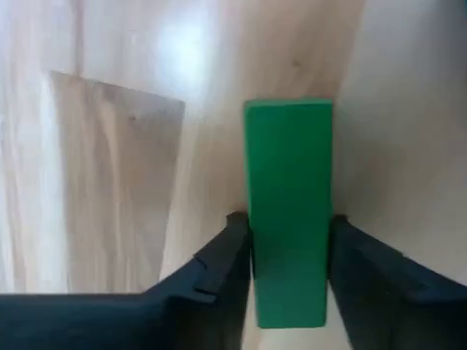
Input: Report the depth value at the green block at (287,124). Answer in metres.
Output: The depth is 0.082m.
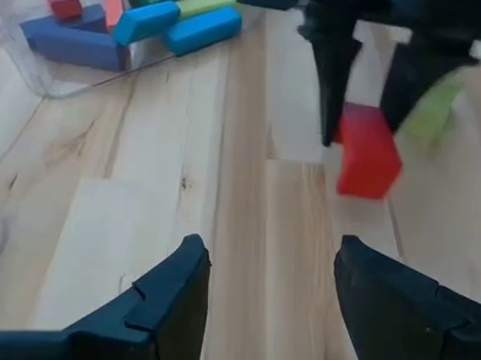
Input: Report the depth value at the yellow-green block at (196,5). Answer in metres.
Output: The depth is 0.367m.
